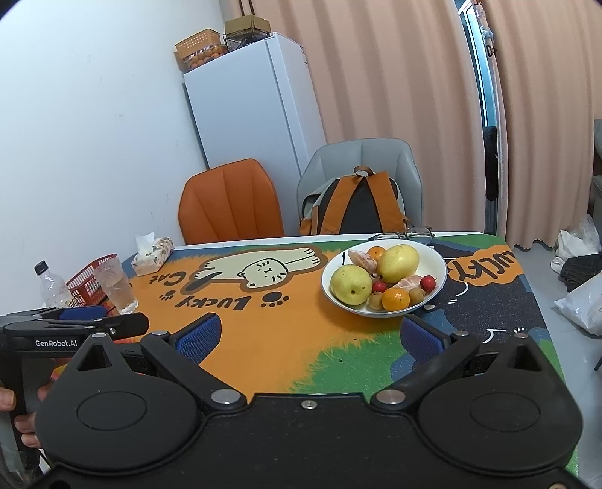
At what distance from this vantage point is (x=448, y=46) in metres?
1.094

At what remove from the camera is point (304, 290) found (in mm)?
512

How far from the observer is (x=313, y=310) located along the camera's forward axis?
1.501 ft

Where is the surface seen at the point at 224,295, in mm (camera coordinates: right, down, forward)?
(-176, 97, 557)

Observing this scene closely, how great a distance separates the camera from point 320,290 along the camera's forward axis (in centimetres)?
50.1

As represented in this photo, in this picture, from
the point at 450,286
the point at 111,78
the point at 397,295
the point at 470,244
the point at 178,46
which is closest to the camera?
the point at 397,295

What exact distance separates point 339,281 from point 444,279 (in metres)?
0.159

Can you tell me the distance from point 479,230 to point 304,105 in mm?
1285

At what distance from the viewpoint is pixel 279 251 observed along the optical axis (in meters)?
0.674

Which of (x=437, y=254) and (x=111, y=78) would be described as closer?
(x=437, y=254)

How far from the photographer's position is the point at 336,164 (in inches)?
40.01

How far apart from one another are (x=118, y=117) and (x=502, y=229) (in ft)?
6.994

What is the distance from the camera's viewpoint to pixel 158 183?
3.567 ft

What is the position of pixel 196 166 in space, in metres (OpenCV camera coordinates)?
(-0.575, -0.419, 1.316)

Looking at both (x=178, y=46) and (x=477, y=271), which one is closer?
(x=477, y=271)

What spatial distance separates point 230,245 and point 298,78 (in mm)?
936

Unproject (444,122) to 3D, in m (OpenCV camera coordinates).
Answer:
(0.752, -0.701, 1.314)

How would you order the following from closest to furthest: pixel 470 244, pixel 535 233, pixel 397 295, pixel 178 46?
pixel 397 295 < pixel 470 244 < pixel 178 46 < pixel 535 233

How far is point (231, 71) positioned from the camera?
1.076 m

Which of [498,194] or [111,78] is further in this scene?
[498,194]

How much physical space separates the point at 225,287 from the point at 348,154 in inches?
27.24

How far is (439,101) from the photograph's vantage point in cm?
126.7

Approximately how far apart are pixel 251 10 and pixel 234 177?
3.859 feet
